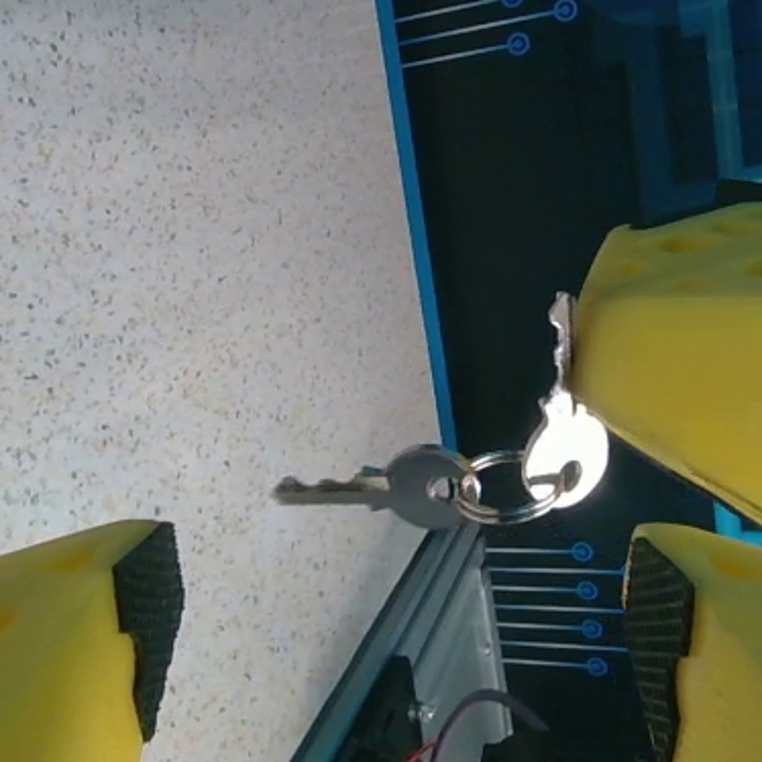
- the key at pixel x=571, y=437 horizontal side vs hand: right
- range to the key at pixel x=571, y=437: 115 millimetres
